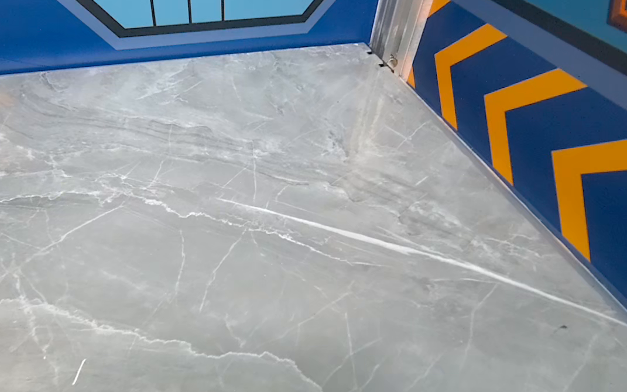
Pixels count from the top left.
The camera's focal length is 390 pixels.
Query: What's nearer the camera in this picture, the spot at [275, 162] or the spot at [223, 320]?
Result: The spot at [223, 320]
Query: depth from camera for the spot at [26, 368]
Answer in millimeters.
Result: 159 mm
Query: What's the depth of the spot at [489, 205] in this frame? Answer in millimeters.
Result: 292 mm
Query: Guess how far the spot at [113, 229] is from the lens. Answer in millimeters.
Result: 225 mm
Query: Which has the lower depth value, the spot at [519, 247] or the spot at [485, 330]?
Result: The spot at [485, 330]
